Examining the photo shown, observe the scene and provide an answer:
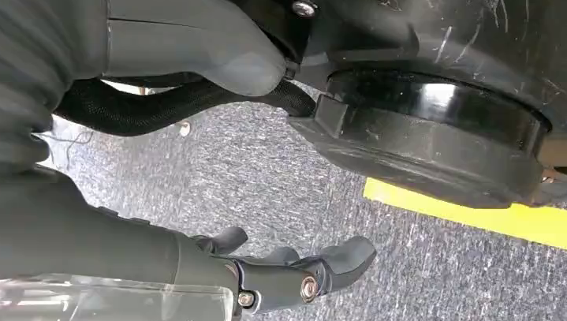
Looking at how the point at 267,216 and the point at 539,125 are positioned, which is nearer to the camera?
the point at 539,125

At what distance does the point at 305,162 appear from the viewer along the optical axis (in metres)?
0.858

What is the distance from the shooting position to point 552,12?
13.1 cm

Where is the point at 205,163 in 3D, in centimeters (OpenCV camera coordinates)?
(-24.2, 1.0, 105.9)

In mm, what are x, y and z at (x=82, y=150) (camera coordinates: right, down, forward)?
(-913, -47, 1540)

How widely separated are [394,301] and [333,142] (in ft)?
2.086

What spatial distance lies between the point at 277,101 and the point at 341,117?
0.110 feet

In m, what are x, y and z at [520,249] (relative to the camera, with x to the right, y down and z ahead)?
(0.406, 0.153, 0.578)

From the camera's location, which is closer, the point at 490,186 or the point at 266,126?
the point at 490,186

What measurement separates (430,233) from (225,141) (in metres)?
0.618

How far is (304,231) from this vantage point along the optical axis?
83.5 centimetres

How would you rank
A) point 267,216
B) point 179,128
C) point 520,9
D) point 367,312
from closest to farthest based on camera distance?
point 520,9
point 367,312
point 267,216
point 179,128

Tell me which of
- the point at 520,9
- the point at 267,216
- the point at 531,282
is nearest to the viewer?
the point at 520,9

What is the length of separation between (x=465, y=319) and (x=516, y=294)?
3.82 inches

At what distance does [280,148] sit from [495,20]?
78.7 cm

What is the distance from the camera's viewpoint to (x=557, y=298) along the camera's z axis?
0.542 m

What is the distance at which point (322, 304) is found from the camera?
2.571 feet

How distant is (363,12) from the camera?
12.5 cm

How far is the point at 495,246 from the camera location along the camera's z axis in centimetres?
59.9

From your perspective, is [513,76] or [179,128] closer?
[513,76]

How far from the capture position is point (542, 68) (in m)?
0.133

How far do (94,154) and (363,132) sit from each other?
1577mm

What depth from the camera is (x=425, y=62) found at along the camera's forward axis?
5.21 inches
